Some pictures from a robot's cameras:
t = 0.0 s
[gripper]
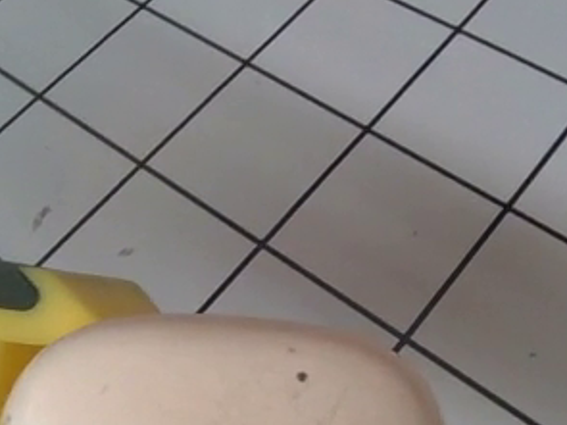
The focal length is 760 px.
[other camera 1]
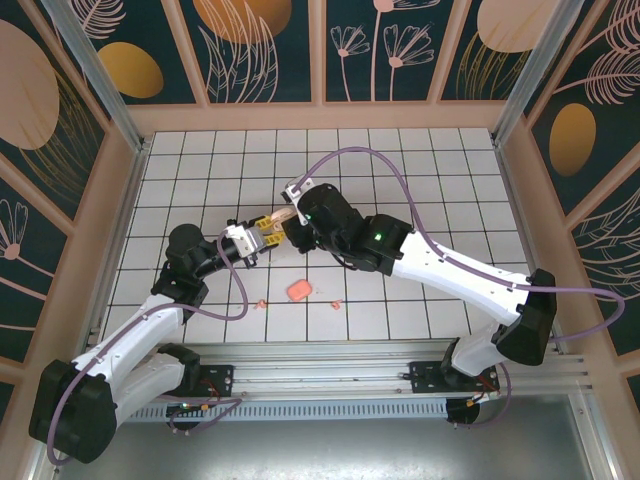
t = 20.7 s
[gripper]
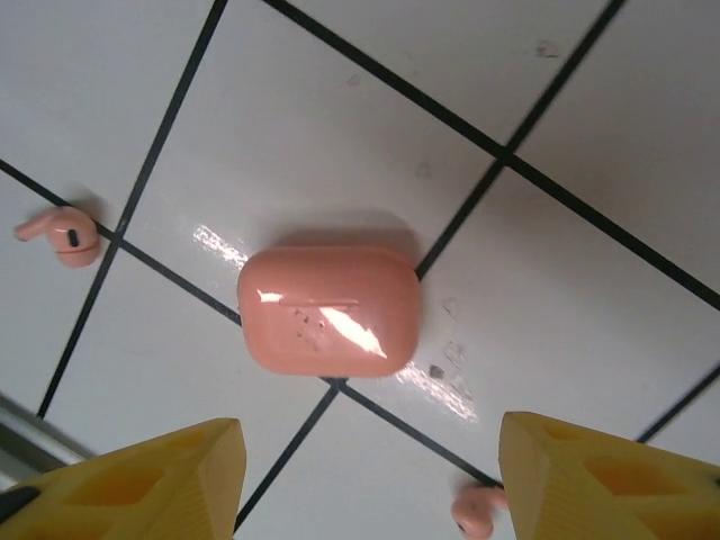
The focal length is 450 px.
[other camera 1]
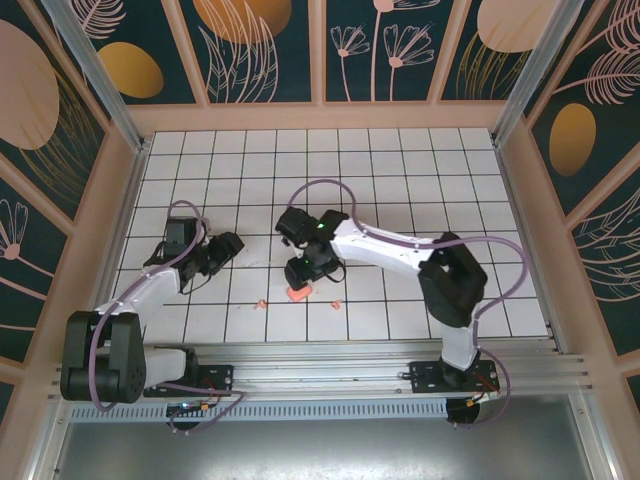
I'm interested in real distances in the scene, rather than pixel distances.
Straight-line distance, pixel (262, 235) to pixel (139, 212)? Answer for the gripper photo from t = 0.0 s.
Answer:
3.1 inches
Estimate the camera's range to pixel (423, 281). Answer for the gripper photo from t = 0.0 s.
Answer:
16.1 inches
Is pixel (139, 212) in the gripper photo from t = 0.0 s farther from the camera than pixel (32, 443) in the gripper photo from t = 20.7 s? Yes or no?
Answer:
yes
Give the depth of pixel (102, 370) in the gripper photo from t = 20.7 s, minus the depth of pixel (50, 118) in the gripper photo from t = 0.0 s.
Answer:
-12.9 inches
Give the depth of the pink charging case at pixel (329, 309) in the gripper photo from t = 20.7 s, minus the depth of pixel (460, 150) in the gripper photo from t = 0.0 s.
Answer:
-12.4 inches
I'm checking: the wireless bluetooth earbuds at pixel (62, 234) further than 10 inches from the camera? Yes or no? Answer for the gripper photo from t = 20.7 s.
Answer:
no
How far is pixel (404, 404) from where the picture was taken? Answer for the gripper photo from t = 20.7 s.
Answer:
6.6 inches
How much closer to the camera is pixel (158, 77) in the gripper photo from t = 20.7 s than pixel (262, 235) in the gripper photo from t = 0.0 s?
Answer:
11.6 inches
